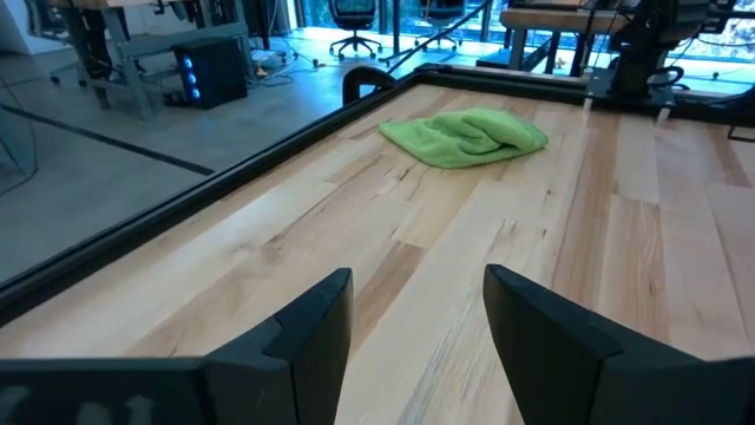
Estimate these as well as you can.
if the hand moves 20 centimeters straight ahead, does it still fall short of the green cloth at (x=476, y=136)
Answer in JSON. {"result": true}
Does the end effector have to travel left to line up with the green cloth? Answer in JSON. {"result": false}
